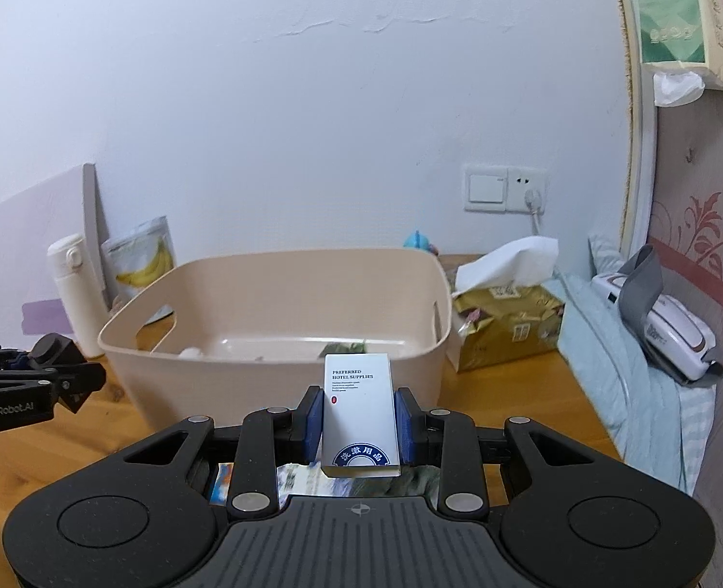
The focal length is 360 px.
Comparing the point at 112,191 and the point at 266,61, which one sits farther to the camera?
the point at 112,191

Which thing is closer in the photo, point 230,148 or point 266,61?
point 266,61

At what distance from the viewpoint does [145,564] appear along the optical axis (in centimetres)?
3.4

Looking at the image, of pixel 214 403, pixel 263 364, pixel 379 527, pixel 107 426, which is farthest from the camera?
pixel 107 426

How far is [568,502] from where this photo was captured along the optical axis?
0.164 ft

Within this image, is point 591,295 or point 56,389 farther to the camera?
point 591,295

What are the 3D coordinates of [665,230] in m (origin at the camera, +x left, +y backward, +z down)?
(-0.622, -0.538, -0.142)

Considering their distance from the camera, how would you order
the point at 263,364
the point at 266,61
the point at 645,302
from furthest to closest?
the point at 266,61
the point at 645,302
the point at 263,364

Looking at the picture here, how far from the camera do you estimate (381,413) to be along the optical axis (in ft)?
0.440

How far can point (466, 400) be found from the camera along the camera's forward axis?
0.334 m

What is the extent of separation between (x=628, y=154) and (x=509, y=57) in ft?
1.103

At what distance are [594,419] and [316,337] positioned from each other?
33.0 centimetres

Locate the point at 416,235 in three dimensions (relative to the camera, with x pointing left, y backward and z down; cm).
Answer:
(-9.3, -60.3, -9.9)

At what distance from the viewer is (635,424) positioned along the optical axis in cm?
33.8

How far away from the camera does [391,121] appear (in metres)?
0.601

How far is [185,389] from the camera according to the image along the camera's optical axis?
0.772 feet

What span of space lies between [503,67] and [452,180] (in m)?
0.252

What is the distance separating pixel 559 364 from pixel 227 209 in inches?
25.03

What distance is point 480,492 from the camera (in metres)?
0.058

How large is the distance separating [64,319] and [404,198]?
33.05 inches

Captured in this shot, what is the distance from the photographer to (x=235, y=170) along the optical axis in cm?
64.3

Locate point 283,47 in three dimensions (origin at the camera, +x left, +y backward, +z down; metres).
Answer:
(0.140, -0.538, -0.452)

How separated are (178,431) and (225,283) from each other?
368mm
